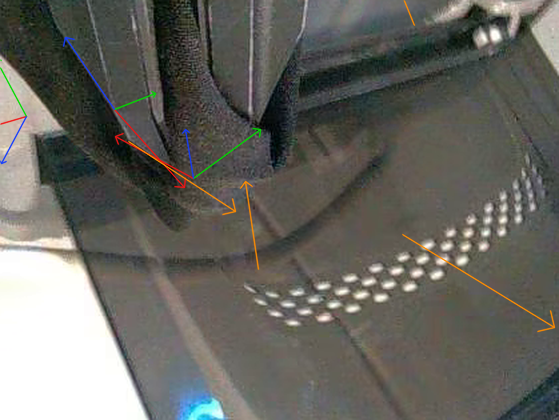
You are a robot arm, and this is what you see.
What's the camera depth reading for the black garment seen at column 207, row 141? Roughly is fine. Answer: 8 centimeters
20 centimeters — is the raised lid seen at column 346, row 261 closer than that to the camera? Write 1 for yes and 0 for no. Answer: 0
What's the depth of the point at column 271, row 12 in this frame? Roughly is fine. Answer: 7 centimeters
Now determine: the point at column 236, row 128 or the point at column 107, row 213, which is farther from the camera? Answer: the point at column 107, row 213
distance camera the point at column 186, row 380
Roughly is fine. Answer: 25 centimeters
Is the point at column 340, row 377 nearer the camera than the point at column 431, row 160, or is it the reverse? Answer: the point at column 340, row 377
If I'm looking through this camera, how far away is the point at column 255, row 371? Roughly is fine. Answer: 27 centimeters
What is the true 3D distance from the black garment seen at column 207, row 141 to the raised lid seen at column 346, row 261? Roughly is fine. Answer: 27 centimeters
